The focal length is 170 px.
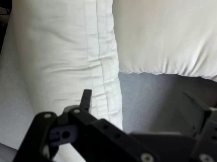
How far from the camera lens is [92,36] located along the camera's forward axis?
222 millimetres

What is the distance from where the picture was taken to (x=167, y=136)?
96 millimetres

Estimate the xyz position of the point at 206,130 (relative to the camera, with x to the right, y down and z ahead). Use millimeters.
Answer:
(53, 27, 93)

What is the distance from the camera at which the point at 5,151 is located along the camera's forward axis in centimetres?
52.5

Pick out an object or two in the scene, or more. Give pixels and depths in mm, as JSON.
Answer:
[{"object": "pillow", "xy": [62, 56], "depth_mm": 225}]

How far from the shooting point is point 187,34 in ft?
0.880

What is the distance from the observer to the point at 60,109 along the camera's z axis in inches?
9.47

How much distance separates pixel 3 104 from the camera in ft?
1.621

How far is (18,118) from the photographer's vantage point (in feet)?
1.625

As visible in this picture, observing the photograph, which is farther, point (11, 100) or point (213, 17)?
point (11, 100)

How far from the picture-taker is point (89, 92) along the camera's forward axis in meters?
0.147

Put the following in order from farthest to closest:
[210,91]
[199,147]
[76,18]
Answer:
[210,91] → [76,18] → [199,147]

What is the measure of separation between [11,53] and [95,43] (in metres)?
0.360

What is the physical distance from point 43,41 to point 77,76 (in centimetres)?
6.8

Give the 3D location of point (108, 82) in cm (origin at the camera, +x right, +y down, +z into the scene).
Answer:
(-0.1, 0.2, 24.1)

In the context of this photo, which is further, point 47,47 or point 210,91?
point 210,91

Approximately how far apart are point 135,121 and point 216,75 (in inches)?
10.23

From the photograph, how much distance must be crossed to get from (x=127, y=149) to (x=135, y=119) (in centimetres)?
43.1
